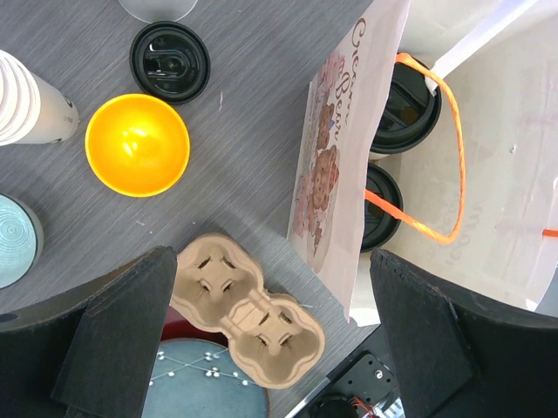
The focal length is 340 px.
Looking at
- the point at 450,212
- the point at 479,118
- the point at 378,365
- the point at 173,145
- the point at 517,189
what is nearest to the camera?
the point at 517,189

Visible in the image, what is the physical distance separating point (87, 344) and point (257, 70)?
412 mm

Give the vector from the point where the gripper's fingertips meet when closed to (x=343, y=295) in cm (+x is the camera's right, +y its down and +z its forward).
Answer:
(4.0, 3.1, 5.0)

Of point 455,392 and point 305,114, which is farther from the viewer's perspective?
point 305,114

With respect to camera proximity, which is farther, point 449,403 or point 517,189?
point 517,189

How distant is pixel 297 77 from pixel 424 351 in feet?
1.33

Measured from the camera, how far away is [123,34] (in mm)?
412

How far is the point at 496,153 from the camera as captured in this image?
0.873ft

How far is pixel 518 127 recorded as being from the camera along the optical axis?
0.811ft

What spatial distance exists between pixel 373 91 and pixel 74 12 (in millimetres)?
400

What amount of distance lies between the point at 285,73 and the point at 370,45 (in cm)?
23.5

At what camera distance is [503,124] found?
261 mm

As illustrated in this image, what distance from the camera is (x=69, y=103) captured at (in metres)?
0.39

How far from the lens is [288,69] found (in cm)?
43.7

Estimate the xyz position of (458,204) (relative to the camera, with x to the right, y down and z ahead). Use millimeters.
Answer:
(159, -6, 303)

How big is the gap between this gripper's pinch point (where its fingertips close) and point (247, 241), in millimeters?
310

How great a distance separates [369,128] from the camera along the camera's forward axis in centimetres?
19.4

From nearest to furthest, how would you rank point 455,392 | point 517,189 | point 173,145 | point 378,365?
point 455,392, point 517,189, point 173,145, point 378,365

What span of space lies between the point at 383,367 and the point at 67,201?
19.04 inches

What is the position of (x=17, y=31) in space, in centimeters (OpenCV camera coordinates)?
(-30.8, -21.1, 39.9)

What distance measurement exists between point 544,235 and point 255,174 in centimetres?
31.3

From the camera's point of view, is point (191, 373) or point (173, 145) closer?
point (173, 145)

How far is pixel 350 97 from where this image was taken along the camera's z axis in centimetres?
23.8

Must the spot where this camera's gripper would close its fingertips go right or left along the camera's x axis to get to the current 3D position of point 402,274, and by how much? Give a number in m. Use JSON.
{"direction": "right", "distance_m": 0.043}

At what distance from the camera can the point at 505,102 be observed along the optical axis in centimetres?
25.8

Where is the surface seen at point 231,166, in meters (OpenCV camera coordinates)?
(-0.062, -0.057, 0.443)

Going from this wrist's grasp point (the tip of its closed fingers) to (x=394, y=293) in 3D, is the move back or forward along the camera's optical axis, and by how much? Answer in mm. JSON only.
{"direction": "back", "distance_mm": 31}
